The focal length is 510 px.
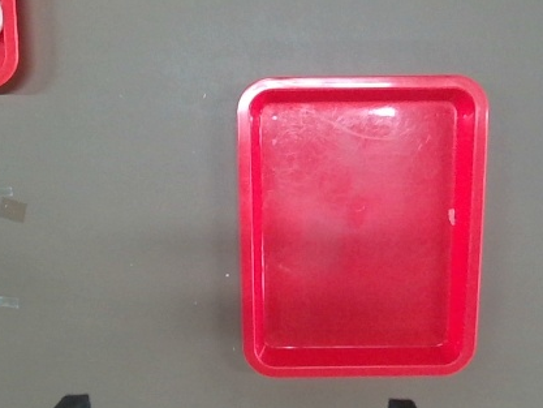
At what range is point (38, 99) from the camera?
568mm

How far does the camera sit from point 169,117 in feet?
1.861

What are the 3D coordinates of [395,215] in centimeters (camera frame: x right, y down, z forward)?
(14.1, 1.4, 57.2)

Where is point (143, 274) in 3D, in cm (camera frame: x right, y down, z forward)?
(-14.9, 8.3, 58.9)

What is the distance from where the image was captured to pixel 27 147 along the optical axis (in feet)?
1.887

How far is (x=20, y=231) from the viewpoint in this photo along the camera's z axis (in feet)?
1.927

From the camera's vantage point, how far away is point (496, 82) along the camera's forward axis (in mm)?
551

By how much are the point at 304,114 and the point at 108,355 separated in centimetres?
36.7

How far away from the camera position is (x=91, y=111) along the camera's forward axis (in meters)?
0.569

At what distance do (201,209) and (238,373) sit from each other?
0.668 ft

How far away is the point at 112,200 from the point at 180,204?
7.8 cm

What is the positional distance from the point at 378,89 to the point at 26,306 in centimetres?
47.7

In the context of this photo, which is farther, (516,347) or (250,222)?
(516,347)

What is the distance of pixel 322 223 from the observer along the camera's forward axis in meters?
0.575

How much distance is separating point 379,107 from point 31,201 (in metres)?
0.409

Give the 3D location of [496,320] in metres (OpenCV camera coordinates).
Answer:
(0.265, 0.137, 0.582)

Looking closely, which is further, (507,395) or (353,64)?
(507,395)

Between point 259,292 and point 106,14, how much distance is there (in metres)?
0.349

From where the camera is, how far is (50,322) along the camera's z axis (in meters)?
0.599

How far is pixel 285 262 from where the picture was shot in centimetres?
58.1
